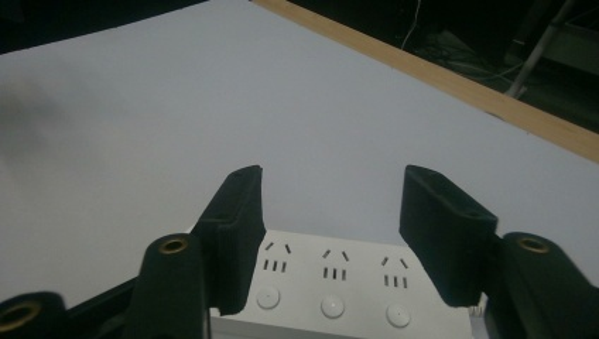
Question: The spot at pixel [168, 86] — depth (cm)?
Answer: approx. 40.8 cm

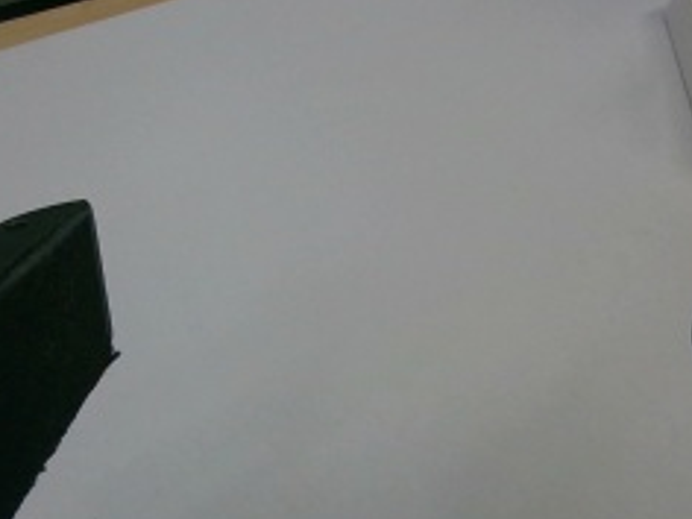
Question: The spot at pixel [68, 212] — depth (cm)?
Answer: approx. 8.5 cm

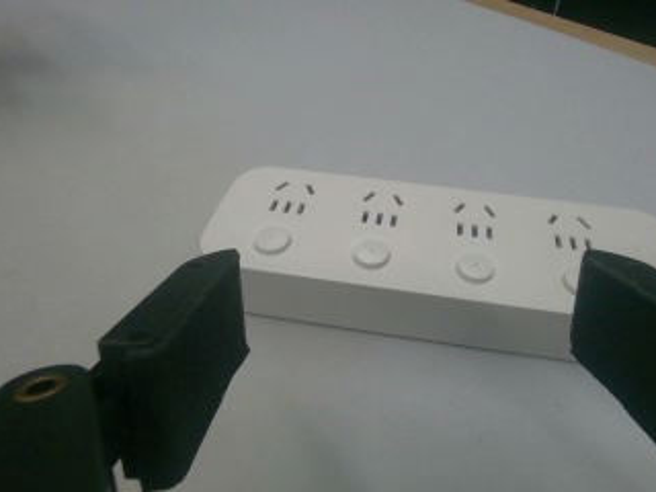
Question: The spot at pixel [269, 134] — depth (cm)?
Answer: approx. 30.2 cm

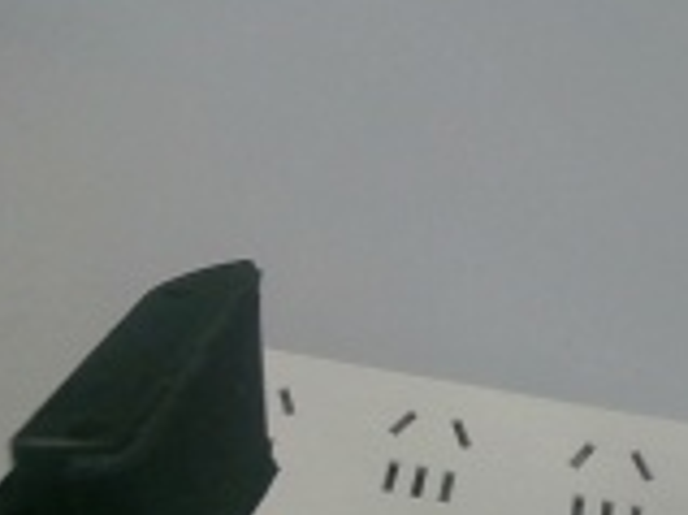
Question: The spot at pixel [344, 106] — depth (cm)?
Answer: approx. 34.7 cm

